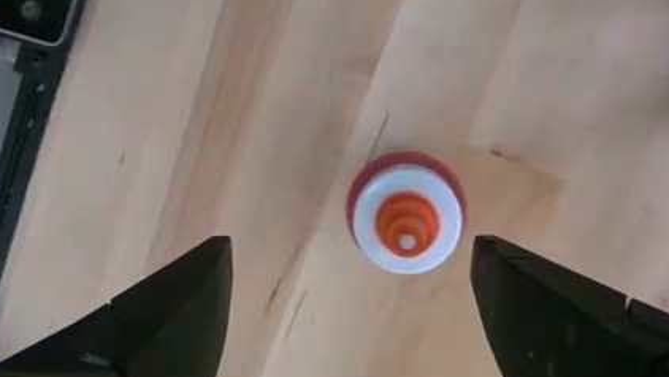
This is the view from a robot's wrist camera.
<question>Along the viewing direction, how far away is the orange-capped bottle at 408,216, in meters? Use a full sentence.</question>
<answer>Along the camera's viewing axis, the orange-capped bottle at 408,216 is 0.12 m out.</answer>
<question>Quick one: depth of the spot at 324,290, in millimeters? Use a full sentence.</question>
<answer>In camera coordinates, the spot at 324,290 has a depth of 232 mm.</answer>
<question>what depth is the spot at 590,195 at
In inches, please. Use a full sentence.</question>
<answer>Seen from the camera, the spot at 590,195 lies at a depth of 8 in.</answer>
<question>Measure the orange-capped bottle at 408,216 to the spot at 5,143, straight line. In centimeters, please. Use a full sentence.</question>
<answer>The direct distance between the orange-capped bottle at 408,216 and the spot at 5,143 works out to 22 cm.</answer>
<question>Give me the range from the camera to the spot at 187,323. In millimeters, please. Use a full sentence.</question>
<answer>From the lens, the spot at 187,323 is about 77 mm away.</answer>
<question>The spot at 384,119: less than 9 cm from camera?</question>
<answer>No.</answer>
